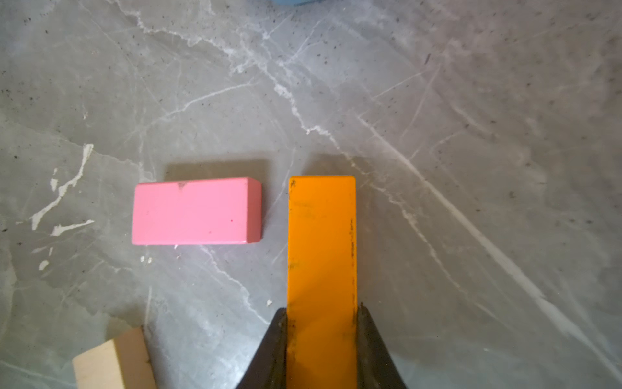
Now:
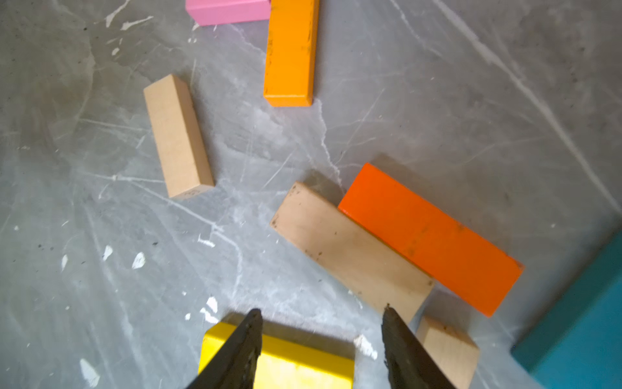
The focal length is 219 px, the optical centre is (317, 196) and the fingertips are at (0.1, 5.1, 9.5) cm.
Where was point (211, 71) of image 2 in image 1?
[173, 308]
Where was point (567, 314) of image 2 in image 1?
out of view
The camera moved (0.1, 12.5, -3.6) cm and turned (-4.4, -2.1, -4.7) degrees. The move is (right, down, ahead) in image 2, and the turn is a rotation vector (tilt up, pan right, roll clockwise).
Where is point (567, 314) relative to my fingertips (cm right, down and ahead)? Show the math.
In image 1: out of view, so can't triangulate
Depth ≈ 10.6 cm
Right of the camera ≈ 12.1 cm
Down from the camera ≈ 5.4 cm
From the fingertips = (right, down, depth) - fingertips = (12.1, 5.4, 10.6) - (0.1, 5.1, 9.5) = (12.0, 0.3, 1.1) cm
Is that point where the fingertips would close? no
